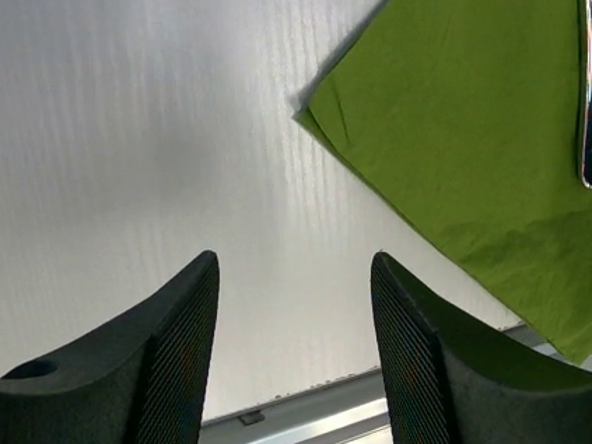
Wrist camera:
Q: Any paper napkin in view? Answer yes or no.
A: Yes
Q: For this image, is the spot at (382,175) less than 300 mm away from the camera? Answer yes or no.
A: Yes
